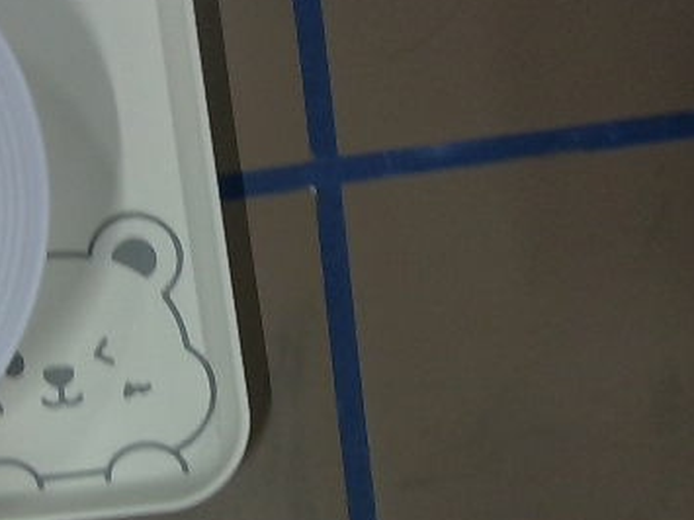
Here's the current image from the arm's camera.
Q: Straight-line distance, the surface at <0, 399> to the surface at <591, 102>? Tell me briefly.
A: About 9.6 in apart.
Q: Depth of the surface at <145, 511> from the viewer? Tell me briefly.
A: 12.7 in from the camera.
Q: I'd like to know the distance between the surface at <153, 399> and the surface at <309, 28>. Tell me briefly.
A: Straight line: 5.8 in.
Q: Depth of the surface at <276, 214> from the viewer? Answer in a sentence.
A: It's roughly 13.2 in from the lens.
Q: Not the pixel distance, the real one: how far is the surface at <8, 104> from the surface at <276, 214>? Tell me briefly.
A: Straight line: 4.2 in.
Q: Please report the distance between the lens and the surface at <309, 28>. Tell me briefly.
A: Roughly 13.2 in from the viewpoint.
Q: How far does the surface at <8, 104> lie from the point of view of this shot? Tell me briefly.
A: About 12.8 in from the camera.
